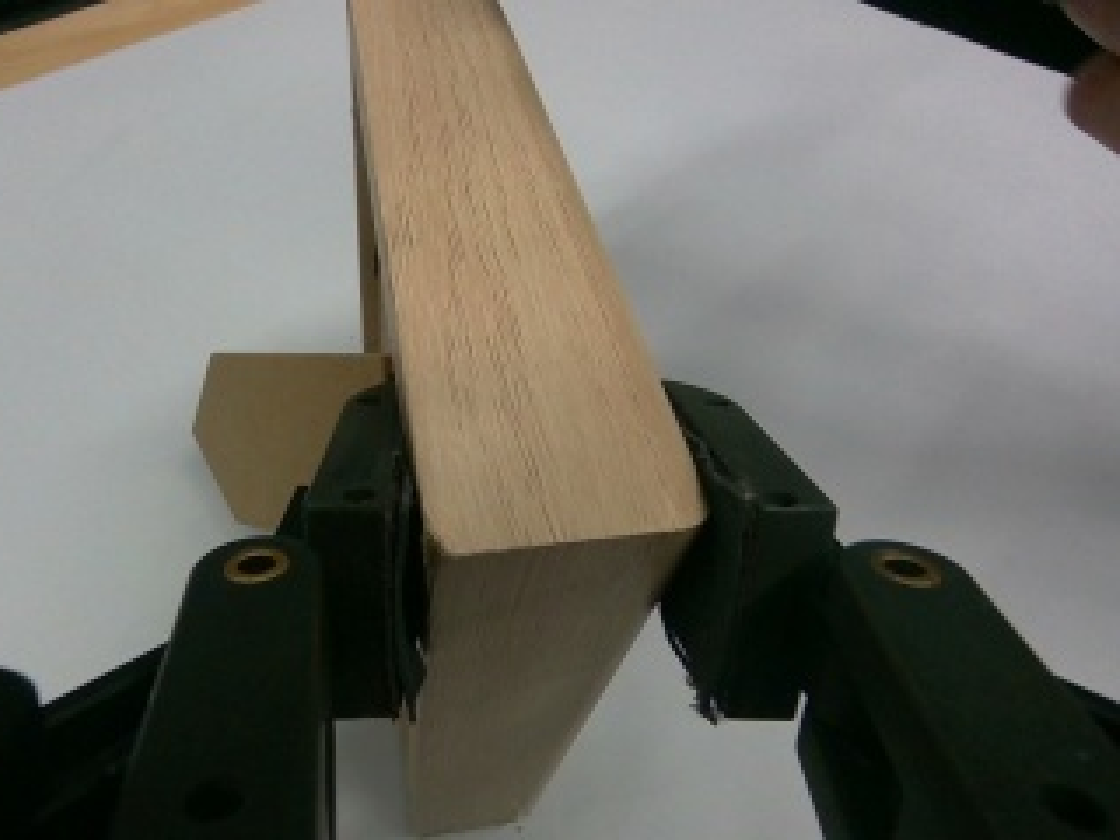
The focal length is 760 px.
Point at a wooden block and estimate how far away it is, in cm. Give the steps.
Position in the image: (561, 498)
Opposite edges: (408, 415), (663, 396)
Size in the image = √((663 - 408)² + (415 - 396)²) = 256 px
Real size ≈ 2.8 cm
Distance = focal length · real size / size in the image = 760 · 2.8 / 256 = 8.3 cm
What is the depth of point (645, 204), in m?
0.299
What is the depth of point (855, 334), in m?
0.259
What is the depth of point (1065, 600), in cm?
20.0
